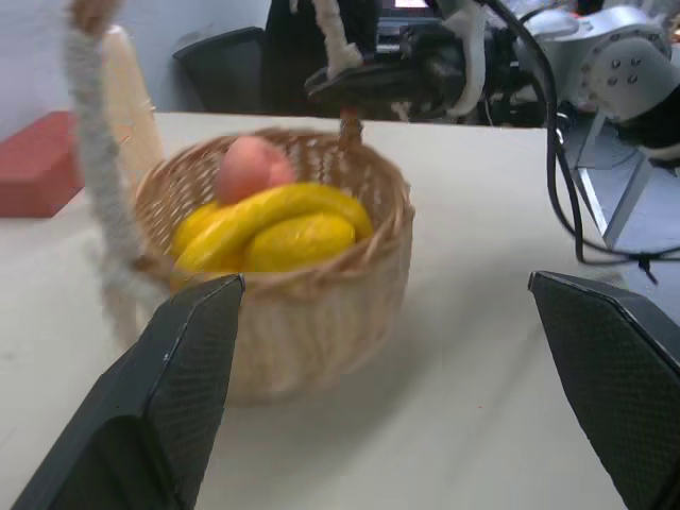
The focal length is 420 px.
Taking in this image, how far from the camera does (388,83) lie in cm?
26.9

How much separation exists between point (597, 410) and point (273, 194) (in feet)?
0.779

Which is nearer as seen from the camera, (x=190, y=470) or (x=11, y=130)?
(x=190, y=470)

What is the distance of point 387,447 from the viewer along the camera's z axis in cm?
25.7

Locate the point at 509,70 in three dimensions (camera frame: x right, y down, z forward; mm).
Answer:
(115, -126, 281)

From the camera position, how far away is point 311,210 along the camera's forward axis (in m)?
0.284

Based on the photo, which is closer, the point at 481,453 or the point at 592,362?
the point at 592,362

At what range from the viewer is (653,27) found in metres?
0.262

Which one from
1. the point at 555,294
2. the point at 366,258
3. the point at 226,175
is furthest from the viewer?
the point at 226,175

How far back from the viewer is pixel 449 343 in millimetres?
321

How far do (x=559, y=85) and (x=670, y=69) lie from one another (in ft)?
0.212

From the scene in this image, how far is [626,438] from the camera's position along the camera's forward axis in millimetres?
68

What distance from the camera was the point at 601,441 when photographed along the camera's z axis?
0.073 m

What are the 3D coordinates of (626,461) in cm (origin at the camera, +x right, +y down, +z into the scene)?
(4.7, 3.4, 6.8)

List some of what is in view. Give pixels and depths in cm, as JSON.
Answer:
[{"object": "yellow lemon-like fruit", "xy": [298, 240], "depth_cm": 26.5}]

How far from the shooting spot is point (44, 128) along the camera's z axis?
55.9cm

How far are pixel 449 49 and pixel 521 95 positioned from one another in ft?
0.250

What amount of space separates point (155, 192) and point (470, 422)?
0.903 feet
